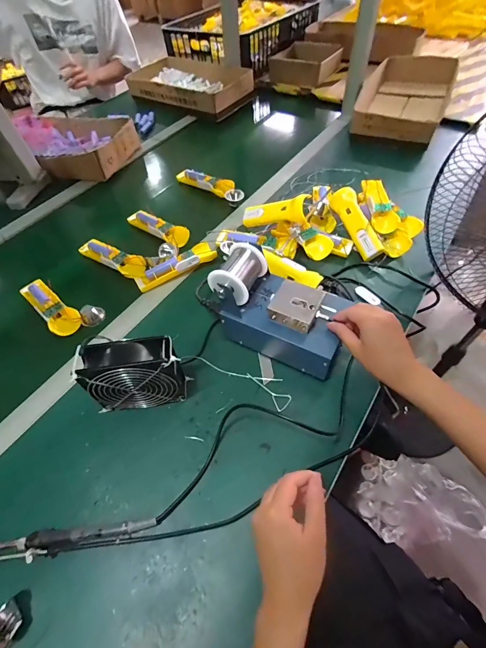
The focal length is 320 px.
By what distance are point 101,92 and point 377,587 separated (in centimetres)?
165.7

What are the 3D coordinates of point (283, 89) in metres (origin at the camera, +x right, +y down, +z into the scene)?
(0.136, -0.791, 1.083)

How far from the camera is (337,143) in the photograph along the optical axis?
0.874 meters

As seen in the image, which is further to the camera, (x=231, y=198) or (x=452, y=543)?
(x=452, y=543)

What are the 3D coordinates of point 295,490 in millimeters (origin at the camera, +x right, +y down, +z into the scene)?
(53, 170, 327)

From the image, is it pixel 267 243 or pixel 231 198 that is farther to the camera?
pixel 231 198

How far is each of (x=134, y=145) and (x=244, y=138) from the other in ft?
1.745

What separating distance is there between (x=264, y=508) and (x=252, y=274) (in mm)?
302

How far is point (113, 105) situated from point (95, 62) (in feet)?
0.790

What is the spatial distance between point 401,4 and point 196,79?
3.327 feet

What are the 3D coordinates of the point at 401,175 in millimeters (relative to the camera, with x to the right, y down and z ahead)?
(410, -383, 831)

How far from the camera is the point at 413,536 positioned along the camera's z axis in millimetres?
863

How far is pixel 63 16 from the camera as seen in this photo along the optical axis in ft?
3.453

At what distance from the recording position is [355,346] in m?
0.414

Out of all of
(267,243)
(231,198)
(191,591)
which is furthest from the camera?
(231,198)

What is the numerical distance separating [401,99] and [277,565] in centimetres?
121.5

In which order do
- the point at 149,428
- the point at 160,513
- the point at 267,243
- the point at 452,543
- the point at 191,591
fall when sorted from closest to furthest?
the point at 191,591
the point at 160,513
the point at 149,428
the point at 267,243
the point at 452,543

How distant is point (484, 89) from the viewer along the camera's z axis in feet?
3.230

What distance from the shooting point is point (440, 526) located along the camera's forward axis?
2.696 feet

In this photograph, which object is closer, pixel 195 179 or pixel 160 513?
pixel 160 513

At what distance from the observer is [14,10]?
99.4 centimetres

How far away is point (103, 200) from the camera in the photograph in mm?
873

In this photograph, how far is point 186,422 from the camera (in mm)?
468
